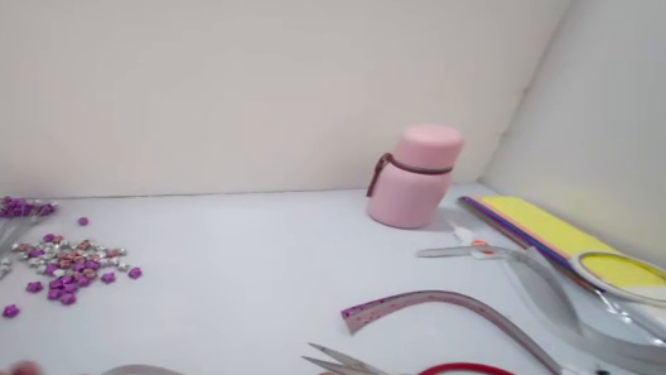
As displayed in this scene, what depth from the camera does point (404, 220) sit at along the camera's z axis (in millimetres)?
561

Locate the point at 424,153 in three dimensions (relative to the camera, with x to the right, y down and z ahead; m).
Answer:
(0.094, -0.052, 0.516)

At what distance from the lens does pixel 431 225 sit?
23.06 inches

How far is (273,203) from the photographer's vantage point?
576mm

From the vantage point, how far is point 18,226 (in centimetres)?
39.1

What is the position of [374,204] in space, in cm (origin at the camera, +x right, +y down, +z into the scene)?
(4.7, 3.1, 57.3)

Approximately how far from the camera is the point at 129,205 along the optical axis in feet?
1.638

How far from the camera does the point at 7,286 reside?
0.309m

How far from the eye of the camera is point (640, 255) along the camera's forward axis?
0.608 metres

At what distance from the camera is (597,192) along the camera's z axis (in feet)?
2.065

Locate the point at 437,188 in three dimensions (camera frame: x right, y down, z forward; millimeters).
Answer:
(113, 3, 546)

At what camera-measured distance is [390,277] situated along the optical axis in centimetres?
46.2
